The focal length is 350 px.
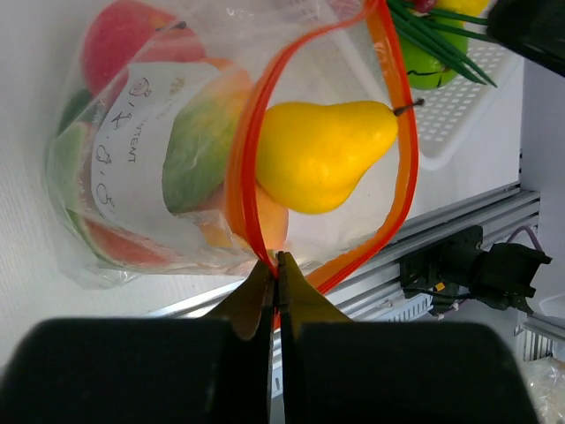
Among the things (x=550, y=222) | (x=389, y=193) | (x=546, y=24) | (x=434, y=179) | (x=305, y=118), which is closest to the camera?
(x=546, y=24)

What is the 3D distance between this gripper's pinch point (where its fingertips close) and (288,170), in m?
0.070

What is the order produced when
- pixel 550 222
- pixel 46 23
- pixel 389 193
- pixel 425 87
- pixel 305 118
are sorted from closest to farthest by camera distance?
pixel 305 118
pixel 46 23
pixel 425 87
pixel 389 193
pixel 550 222

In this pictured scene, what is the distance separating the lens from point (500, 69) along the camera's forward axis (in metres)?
0.395

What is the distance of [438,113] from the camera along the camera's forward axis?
409 mm

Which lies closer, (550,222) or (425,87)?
(425,87)

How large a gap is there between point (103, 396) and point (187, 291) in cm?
34.6

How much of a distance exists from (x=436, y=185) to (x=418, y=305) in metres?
0.196

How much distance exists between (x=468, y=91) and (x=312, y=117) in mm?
298

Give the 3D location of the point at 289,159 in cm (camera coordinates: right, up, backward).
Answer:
(0.3, 3.2, -20.1)

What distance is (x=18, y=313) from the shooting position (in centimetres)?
28.6

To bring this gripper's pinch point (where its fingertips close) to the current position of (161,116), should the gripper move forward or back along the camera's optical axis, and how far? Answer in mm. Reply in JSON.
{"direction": "forward", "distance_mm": 32}

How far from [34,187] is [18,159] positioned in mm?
24

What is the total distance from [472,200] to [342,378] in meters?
0.651

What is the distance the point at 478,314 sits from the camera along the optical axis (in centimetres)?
65.8

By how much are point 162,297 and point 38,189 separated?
0.147 metres

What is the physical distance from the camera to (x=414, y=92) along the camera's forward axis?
0.445 metres

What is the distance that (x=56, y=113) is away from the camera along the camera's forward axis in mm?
275

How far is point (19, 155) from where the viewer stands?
26.8cm

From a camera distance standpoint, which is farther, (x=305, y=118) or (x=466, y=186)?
(x=466, y=186)

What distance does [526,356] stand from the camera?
0.791m

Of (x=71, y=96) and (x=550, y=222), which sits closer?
(x=71, y=96)

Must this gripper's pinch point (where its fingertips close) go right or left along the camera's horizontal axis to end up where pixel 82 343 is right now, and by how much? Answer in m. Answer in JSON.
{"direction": "left", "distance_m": 0.017}

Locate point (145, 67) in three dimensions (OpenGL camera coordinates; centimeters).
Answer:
(-8.0, 8.6, -19.8)

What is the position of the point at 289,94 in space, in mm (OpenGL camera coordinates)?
(6, 129, -369)

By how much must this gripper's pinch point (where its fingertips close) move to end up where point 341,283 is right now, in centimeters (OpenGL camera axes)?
(8.0, -7.4, -31.8)

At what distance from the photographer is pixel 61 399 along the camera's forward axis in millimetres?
28
